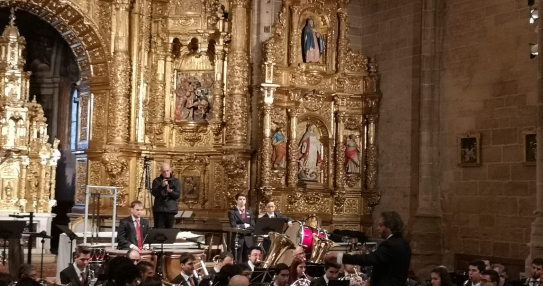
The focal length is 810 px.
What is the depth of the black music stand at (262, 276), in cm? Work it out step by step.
Edge pixels: (251, 274), (274, 274)
Real span ≈ 28.7 cm
Span in pixels = 274 − 251 = 23 px
Depth = focal length × real span / span in pixels = 810 × 28.7 / 23 = 1010.7 cm
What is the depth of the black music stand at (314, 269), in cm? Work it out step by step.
Edge pixels: (305, 270), (324, 270)
Real span ≈ 24.6 cm
Span in pixels = 324 − 305 = 19 px
Depth = focal length × real span / span in pixels = 810 × 24.6 / 19 = 1048.7 cm
